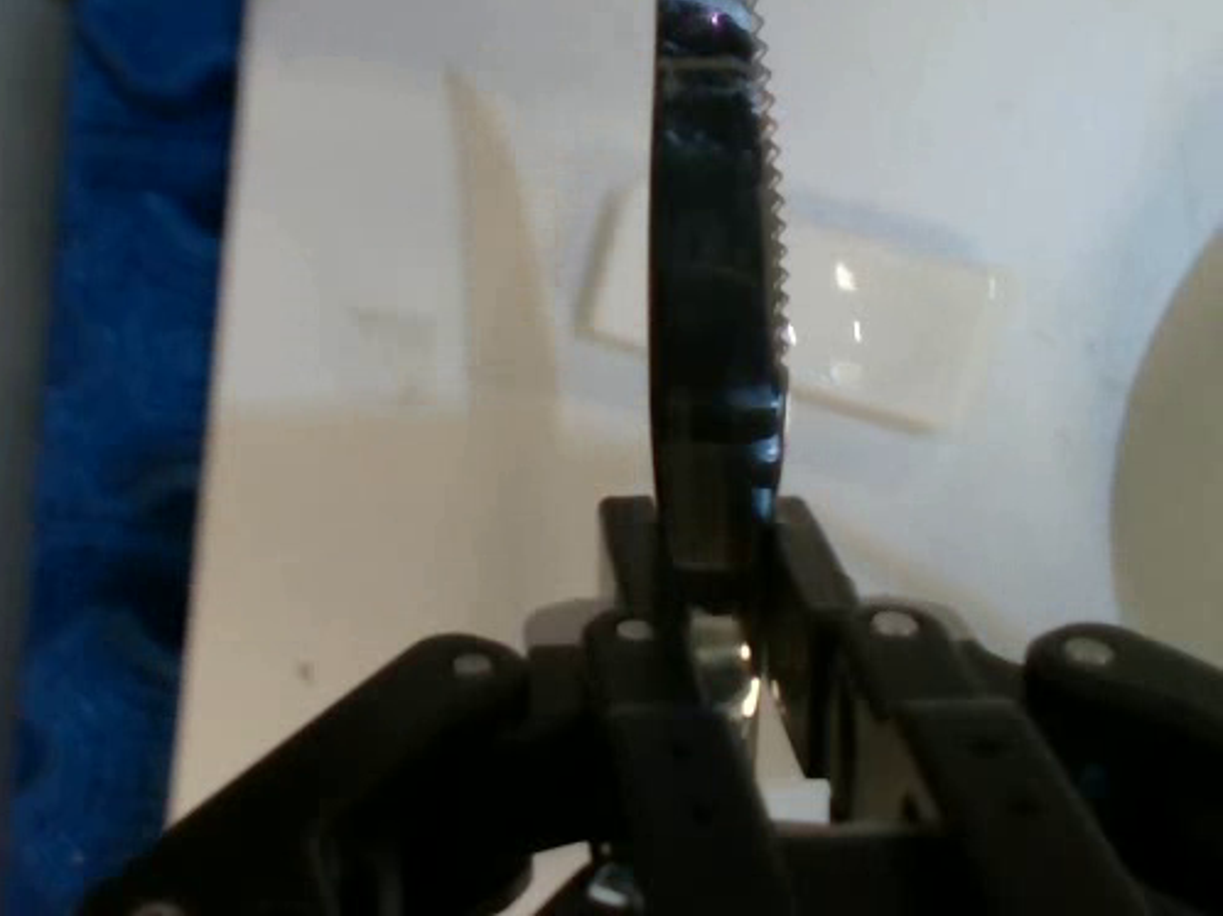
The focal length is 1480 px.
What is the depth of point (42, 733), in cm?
55.8
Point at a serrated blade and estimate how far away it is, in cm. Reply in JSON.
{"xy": [718, 315], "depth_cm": 16.4}
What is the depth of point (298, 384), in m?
0.322
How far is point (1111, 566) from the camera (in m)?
0.295
